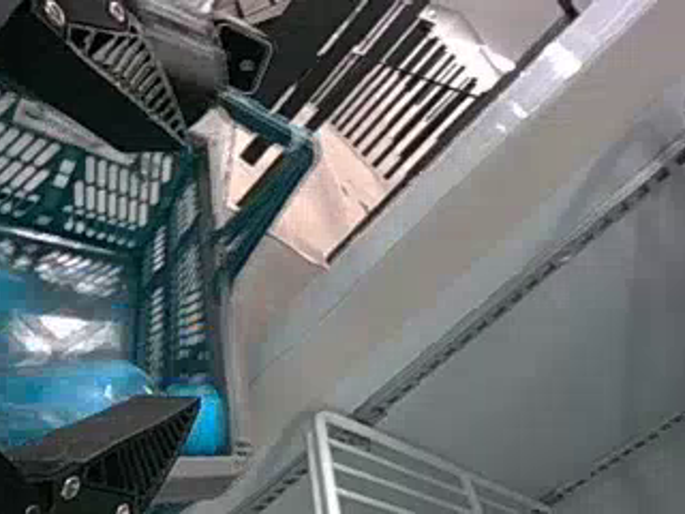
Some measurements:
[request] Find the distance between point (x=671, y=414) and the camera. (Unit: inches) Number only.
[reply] 16.5
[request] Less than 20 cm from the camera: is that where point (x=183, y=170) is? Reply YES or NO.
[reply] NO.
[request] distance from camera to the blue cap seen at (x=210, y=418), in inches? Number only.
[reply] 9.9
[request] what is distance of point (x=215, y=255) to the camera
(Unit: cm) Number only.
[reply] 30.2
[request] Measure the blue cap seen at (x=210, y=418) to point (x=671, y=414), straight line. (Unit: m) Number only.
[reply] 0.420
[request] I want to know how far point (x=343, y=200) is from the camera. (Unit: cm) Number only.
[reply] 186.8
